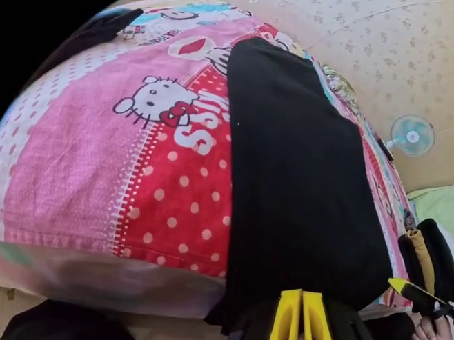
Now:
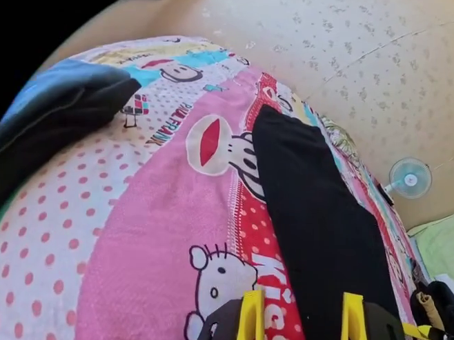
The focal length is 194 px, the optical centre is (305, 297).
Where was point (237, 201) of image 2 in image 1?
[200, 70]
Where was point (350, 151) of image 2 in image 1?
[349, 97]
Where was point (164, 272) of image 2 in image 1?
[122, 83]
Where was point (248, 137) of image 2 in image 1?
[229, 49]
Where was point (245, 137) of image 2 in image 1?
[226, 49]
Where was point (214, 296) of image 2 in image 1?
[152, 97]
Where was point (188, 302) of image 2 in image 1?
[129, 96]
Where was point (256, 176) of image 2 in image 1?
[225, 65]
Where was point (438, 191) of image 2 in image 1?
[442, 156]
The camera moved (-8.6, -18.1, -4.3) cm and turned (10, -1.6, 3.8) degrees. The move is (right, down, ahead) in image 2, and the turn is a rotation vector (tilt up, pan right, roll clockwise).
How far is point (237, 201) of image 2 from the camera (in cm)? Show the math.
Same point in image 1: (200, 70)
Lens distortion: too large to triangulate
Estimated depth ≈ 24.7 cm
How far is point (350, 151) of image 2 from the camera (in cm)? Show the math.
Same point in image 1: (349, 97)
Lens distortion: too large to triangulate
Estimated depth ≈ 120.1 cm
